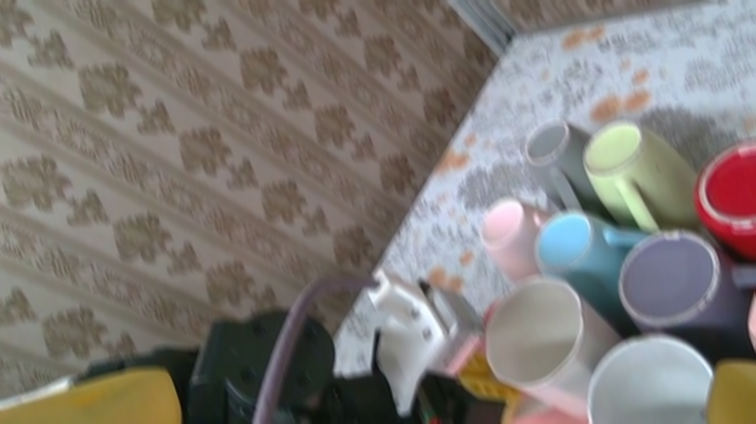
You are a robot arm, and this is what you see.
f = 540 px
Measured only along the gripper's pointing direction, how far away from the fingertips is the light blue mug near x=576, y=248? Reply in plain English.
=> Approx. 29.4 cm.
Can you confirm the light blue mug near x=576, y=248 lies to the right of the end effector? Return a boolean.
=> true
